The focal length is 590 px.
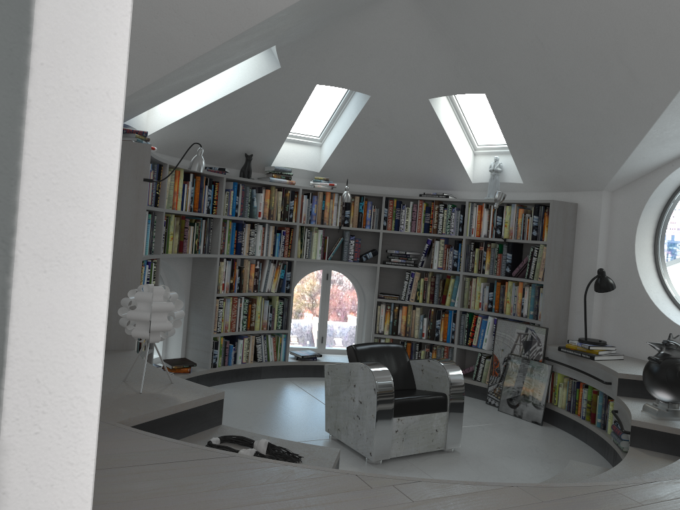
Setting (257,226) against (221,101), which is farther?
(257,226)

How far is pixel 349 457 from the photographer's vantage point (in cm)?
416

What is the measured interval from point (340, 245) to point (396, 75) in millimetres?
2135

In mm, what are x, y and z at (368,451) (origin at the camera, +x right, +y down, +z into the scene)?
(195, 1481, 4062)

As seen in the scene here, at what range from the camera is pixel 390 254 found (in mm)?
6774

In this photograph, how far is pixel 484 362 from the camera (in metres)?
6.04

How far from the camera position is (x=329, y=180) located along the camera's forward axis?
673 centimetres

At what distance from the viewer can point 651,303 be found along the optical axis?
5074 millimetres

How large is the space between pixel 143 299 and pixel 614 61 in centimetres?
345

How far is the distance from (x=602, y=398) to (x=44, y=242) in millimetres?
4740

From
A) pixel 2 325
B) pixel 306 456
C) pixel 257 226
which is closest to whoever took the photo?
pixel 2 325

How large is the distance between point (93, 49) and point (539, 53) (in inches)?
158

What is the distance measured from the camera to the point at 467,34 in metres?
4.72

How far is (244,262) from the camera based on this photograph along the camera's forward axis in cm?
598

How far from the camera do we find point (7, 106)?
102 centimetres

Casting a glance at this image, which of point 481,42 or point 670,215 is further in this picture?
point 670,215

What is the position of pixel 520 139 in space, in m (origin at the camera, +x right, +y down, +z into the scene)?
(1.69, -0.92, 5.50)

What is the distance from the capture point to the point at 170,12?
2.82 meters

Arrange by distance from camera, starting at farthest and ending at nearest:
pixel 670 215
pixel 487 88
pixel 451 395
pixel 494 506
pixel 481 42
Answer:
pixel 670 215, pixel 487 88, pixel 481 42, pixel 451 395, pixel 494 506

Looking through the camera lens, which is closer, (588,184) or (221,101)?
(221,101)

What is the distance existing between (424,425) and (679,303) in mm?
2615

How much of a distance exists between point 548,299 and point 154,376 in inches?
148

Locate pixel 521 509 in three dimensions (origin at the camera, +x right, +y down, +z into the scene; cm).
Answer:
(60, 90, 195)
